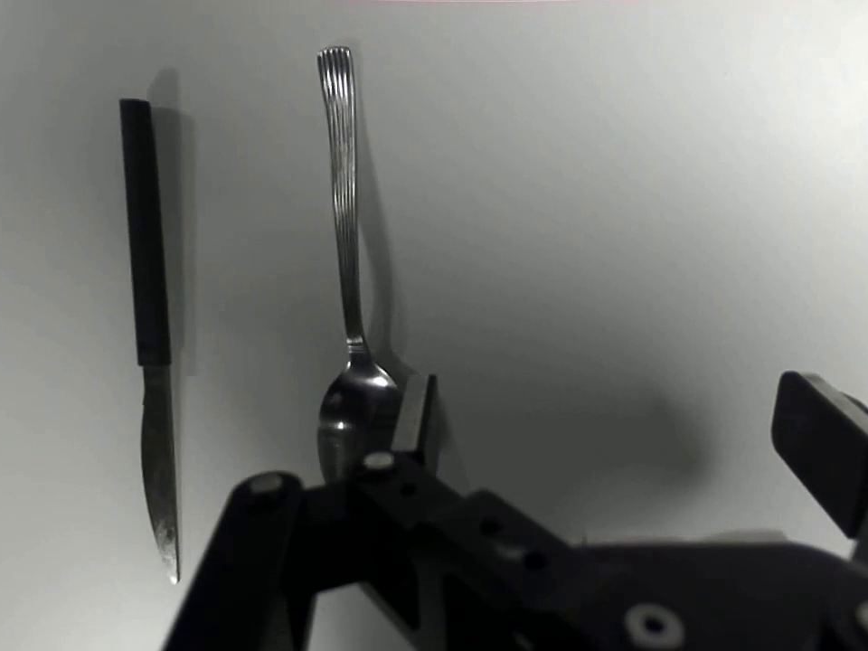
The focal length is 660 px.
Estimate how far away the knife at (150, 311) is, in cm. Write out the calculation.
Actual size ~ 20.9 cm
Opposite edges: (137, 100), (166, 564)
Apparent size = sqrt((166 - 137)**2 + (564 - 100)**2) = 465 px
Depth = focal length * actual size / apparent size = 660 * 20.9 / 465 = 29.7 cm
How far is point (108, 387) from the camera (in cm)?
30.4
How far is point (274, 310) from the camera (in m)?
0.277
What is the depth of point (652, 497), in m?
0.255
